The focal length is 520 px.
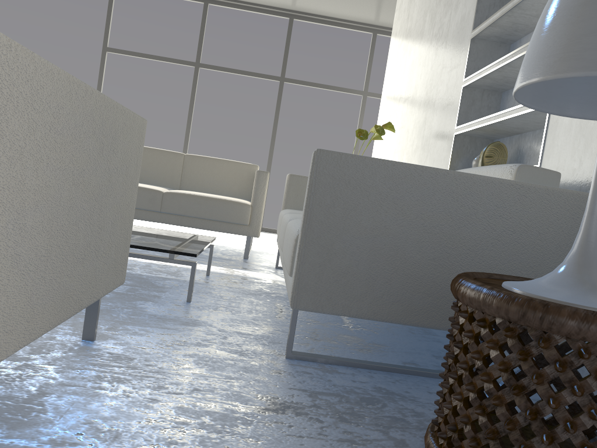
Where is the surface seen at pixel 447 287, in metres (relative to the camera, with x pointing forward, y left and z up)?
(1.42, -0.41, -0.18)

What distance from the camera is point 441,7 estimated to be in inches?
132

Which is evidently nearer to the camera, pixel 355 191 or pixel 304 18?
pixel 355 191

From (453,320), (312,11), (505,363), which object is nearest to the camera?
(505,363)

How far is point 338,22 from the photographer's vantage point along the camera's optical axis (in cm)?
584

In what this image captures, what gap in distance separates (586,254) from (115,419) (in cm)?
90

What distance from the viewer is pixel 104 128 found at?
3.32ft

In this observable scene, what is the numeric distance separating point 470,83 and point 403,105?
1.37 m

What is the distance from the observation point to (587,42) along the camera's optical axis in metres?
0.82

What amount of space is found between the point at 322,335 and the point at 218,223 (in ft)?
5.74

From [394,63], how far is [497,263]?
3492mm

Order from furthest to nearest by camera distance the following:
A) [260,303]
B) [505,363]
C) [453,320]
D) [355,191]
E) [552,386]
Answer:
[260,303], [552,386], [355,191], [453,320], [505,363]

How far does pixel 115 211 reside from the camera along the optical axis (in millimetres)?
1174

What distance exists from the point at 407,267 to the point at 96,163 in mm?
833

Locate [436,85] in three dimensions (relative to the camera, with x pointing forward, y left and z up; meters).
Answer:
(3.20, -0.85, 0.86)

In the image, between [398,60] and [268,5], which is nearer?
[398,60]

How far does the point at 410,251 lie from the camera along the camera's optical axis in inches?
55.4

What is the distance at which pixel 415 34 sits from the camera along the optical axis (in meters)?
3.93

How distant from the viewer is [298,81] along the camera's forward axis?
231 inches

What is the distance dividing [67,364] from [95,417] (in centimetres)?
28

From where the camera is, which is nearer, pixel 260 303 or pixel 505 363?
pixel 505 363

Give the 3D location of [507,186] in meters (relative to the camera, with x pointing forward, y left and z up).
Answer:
(1.41, -0.57, 0.10)

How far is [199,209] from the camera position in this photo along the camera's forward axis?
3342 mm
